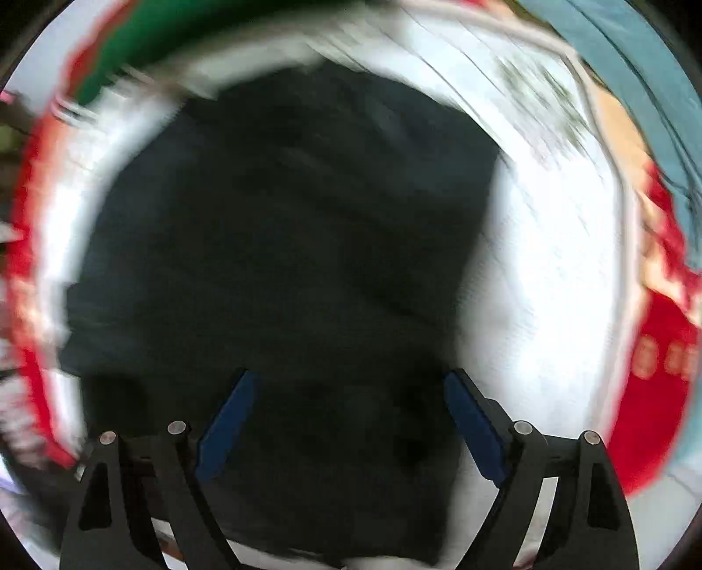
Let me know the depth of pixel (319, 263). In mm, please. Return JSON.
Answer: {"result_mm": 118}
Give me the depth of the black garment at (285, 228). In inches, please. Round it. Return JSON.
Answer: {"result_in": 5}
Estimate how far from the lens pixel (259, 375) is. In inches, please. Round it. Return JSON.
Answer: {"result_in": 5}
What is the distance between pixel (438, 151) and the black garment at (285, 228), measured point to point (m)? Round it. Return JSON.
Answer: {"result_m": 0.08}
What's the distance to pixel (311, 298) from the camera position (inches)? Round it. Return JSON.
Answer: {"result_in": 5}
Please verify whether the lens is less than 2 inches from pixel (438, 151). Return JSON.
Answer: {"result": false}
